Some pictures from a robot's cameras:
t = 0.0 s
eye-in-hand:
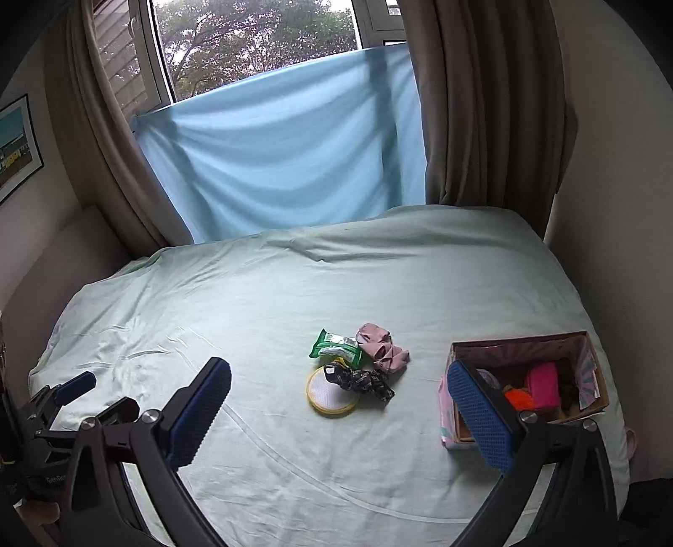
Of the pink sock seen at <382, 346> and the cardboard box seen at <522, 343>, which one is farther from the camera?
the pink sock
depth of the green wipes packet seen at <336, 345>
It's 47.8 cm away.
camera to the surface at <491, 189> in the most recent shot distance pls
Roughly 73.2 cm.
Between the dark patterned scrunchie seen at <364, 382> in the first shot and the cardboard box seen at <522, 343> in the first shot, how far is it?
Somewhere around 27.8 cm.
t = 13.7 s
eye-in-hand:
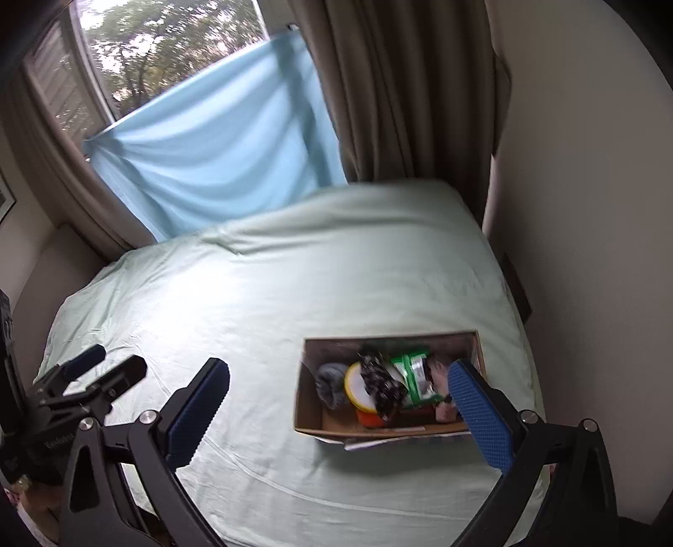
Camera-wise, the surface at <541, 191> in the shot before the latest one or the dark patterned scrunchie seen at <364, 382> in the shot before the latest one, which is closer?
The dark patterned scrunchie seen at <364, 382> in the shot before the latest one is in front.
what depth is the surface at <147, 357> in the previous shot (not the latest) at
Depth: 57.3 cm.
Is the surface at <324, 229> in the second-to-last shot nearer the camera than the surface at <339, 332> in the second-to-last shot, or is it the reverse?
The surface at <339, 332> in the second-to-last shot is in front.
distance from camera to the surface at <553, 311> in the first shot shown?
The surface at <553, 311> in the first shot shown sits about 43.7 cm away.
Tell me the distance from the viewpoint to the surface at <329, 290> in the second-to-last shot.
Around 63.4 cm.
